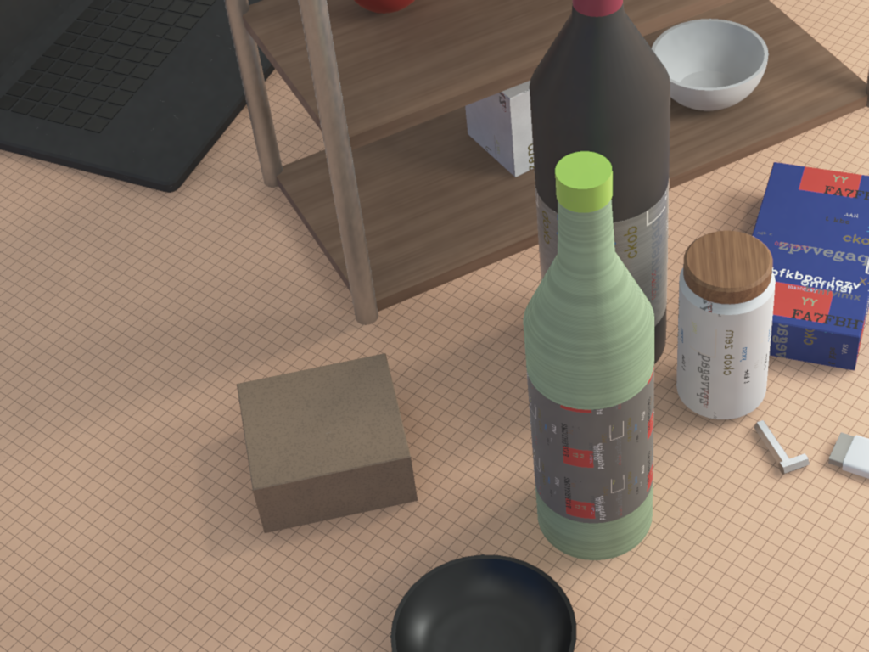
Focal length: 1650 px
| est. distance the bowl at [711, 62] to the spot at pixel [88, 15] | 57 cm |
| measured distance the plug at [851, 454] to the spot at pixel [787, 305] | 12 cm |
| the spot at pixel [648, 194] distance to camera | 105 cm |
